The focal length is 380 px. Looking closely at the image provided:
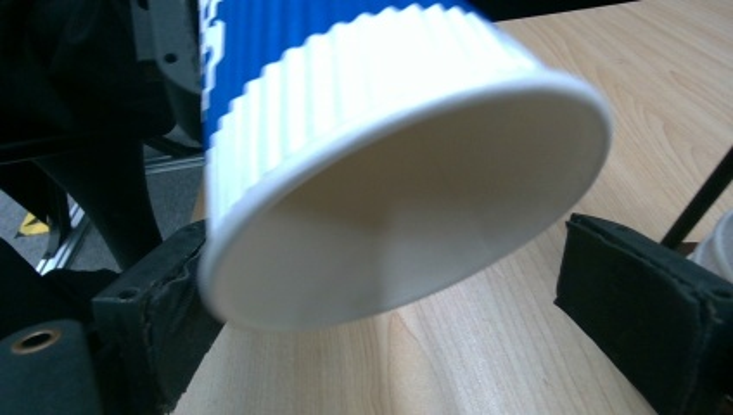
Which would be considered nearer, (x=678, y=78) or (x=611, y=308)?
(x=611, y=308)

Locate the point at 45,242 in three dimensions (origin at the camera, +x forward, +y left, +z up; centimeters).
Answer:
(113.0, 96.9, -10.5)

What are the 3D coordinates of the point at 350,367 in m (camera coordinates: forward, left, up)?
(0.181, 0.007, -0.077)

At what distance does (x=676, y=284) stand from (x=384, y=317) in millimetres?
150

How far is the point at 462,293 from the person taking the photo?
20.3 cm

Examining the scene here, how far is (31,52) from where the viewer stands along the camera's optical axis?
0.833ft

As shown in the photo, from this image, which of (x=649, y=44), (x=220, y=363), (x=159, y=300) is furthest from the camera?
(x=649, y=44)

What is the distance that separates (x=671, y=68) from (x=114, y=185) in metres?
0.560

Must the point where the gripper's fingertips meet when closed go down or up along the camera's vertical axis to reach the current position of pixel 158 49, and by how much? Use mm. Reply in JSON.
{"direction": "up", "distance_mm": 46}

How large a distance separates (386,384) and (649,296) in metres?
0.133

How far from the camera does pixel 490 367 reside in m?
0.175

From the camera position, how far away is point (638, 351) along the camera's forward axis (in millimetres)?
69

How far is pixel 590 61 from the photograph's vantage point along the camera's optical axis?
1.177ft

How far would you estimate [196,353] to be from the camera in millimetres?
72

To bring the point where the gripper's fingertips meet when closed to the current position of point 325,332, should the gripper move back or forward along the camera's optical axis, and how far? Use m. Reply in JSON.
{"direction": "forward", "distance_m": 0.082}

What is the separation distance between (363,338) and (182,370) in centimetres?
13.3

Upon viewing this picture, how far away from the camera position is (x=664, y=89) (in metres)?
0.314

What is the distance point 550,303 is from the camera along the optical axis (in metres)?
0.194

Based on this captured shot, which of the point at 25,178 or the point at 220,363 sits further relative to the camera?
the point at 25,178

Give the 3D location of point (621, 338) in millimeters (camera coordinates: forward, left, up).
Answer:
(72, -50, -25)

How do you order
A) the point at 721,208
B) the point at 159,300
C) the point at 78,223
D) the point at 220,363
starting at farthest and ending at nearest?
1. the point at 78,223
2. the point at 721,208
3. the point at 220,363
4. the point at 159,300

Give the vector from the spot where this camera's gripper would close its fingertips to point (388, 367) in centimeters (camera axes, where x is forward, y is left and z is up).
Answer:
(6.7, -0.2, -6.8)

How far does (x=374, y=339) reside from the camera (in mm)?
190

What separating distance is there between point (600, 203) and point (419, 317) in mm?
141

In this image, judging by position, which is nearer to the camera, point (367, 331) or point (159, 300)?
point (159, 300)

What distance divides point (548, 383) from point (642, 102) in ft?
0.845

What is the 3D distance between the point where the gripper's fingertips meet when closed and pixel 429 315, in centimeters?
9.9
